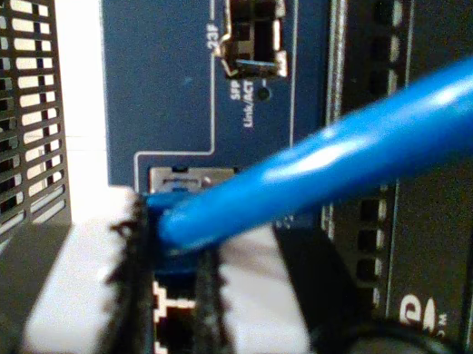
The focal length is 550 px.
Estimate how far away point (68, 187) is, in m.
0.54
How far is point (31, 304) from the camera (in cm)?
7.1
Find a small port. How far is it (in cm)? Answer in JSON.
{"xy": [250, 47], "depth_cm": 10.8}
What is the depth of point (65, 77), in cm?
54.2
